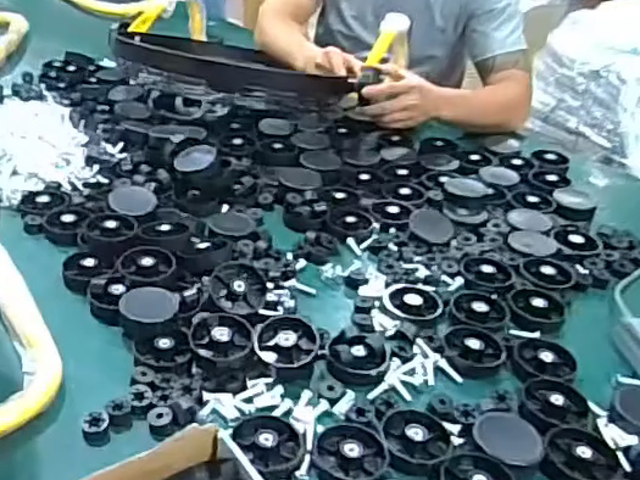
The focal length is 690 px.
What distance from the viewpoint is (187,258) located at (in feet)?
2.74

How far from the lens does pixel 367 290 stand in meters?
0.87

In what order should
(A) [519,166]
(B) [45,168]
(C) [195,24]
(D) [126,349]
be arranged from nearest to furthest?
(D) [126,349] < (B) [45,168] < (A) [519,166] < (C) [195,24]

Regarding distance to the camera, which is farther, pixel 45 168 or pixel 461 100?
pixel 461 100

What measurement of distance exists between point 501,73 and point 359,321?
0.75m

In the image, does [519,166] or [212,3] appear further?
[212,3]

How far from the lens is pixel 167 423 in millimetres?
641

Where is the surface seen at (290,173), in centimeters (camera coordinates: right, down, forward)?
(-4.7, -10.2, 107.6)

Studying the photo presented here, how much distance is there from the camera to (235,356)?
71.1 centimetres

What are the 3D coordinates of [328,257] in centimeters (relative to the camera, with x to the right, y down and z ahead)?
(1.0, 2.4, 93.4)

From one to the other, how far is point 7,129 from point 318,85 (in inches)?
21.66

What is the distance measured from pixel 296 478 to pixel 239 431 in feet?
0.24

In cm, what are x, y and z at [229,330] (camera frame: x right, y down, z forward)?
(-9.6, 9.6, 72.4)

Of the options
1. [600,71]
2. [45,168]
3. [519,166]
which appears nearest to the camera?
[45,168]

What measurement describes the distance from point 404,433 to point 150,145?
66.0cm

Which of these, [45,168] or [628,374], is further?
[45,168]

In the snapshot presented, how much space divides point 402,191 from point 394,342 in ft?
1.23

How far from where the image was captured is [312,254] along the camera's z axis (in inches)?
36.88

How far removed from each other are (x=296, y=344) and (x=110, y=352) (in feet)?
0.67

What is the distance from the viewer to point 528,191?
44.40 inches

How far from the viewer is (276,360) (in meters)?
0.72

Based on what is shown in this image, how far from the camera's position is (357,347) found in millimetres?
752

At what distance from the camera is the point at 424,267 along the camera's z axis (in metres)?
0.93
